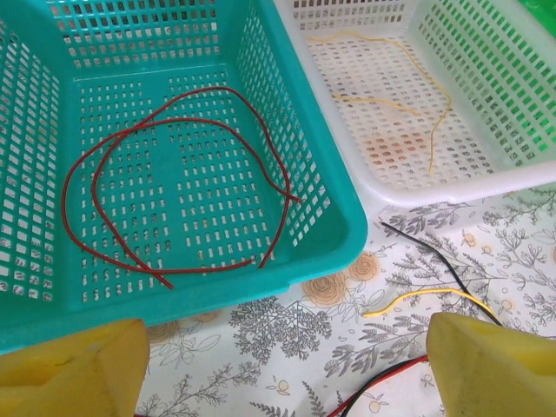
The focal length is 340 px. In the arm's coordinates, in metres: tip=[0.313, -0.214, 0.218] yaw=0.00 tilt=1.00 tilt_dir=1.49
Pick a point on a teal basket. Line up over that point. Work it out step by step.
Teal basket: at (88, 67)
Where the gripper would land: (257, 383)
Error right in the image ≈ -0.205 m
Error up in the image ≈ 0.321 m
Image right, in the arm's axes = (cos(yaw), sin(yaw)) = (cos(0.00), sin(0.00)) = (1.000, 0.000)
Image up, in the arm's axes = (-sin(yaw), cos(yaw)) = (0.000, 1.000)
Move = error right * image right + error up * image up = -0.205 * (1.000, 0.000) + 0.321 * (0.000, 1.000) = (-0.205, 0.321) m
Goal = tip + move = (0.313, -0.214) + (-0.205, 0.321) = (0.108, 0.107) m
Length of the move = sqrt((-0.205)^2 + 0.321^2) = 0.381 m
Lined up to begin with (within 0.02 m)? 0.381 >= 0.02, so no
